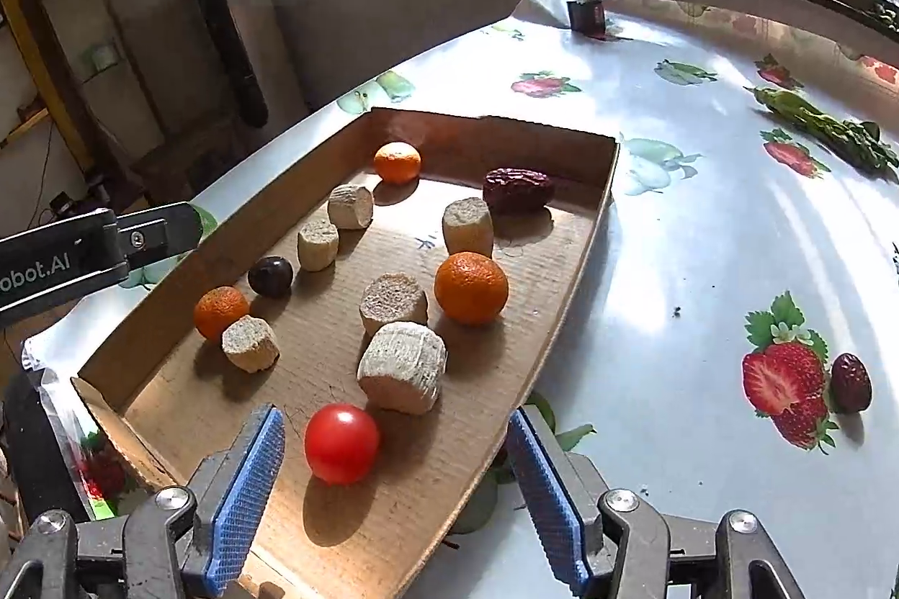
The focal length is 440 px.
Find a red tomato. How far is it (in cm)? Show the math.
Location: (341, 443)
Edge pixels: (304, 444), (379, 444)
Apparent size = 379 - 304 = 75 px
True size ≈ 2.9 cm
Depth = focal length × true size / apparent size = 440 × 2.9 / 75 = 17.0 cm
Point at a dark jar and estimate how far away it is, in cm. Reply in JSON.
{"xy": [586, 8], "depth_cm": 49.4}
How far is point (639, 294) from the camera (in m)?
0.207
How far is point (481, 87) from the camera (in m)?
0.423
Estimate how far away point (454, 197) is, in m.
0.287
